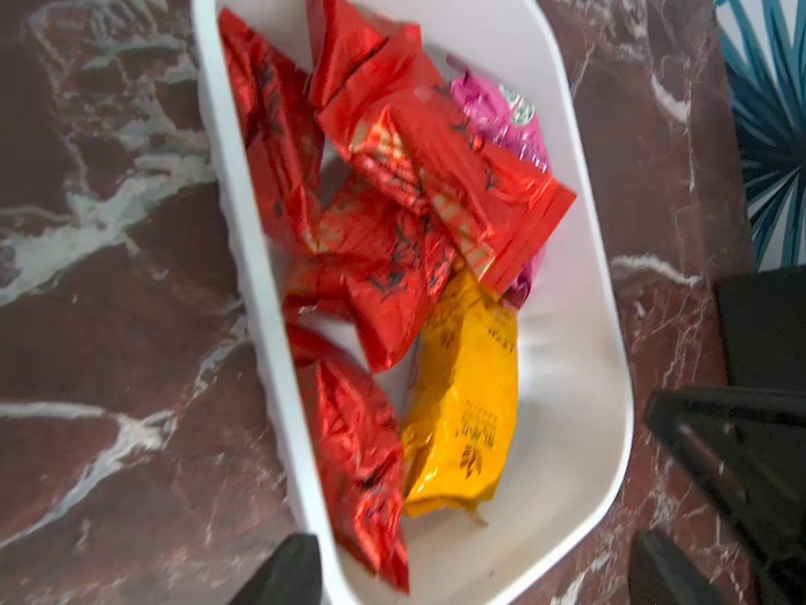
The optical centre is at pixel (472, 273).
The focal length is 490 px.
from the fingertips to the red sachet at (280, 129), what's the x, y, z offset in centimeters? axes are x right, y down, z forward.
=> [-6.8, -9.9, 7.6]
